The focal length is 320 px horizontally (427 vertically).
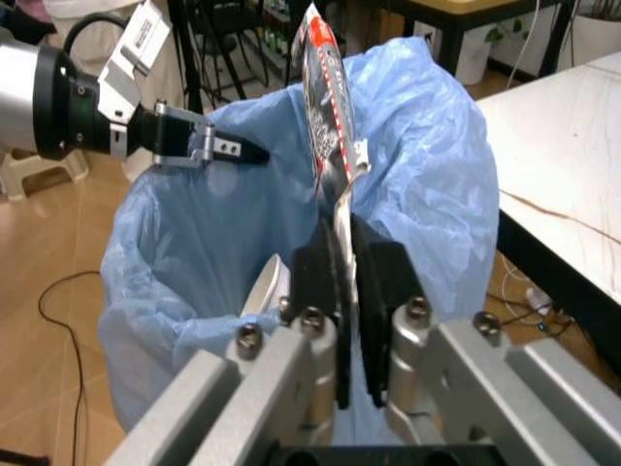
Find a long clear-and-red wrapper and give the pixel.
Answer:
[325, 96]

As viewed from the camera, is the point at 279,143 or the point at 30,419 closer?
the point at 279,143

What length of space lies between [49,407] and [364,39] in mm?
1874

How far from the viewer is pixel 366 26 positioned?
1740 mm

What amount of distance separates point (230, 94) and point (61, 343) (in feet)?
6.061

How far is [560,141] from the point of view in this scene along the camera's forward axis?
1.262 feet

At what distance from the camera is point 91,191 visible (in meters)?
1.761

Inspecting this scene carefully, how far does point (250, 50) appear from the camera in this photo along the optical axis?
118.88 inches

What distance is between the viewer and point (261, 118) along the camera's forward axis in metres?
0.334

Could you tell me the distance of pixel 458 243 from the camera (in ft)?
0.618

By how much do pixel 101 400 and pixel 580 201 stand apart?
1.273 meters

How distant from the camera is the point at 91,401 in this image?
103.4 centimetres

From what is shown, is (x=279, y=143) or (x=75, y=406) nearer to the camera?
(x=279, y=143)

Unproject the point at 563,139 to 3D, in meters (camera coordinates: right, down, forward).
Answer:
(0.320, -0.092, 0.387)

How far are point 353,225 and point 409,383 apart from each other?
2.11 inches

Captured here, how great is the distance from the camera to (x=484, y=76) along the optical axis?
99.91 inches

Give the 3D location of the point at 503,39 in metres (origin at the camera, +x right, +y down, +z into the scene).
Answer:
(1.525, -1.156, 2.407)

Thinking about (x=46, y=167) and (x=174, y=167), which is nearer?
(x=174, y=167)
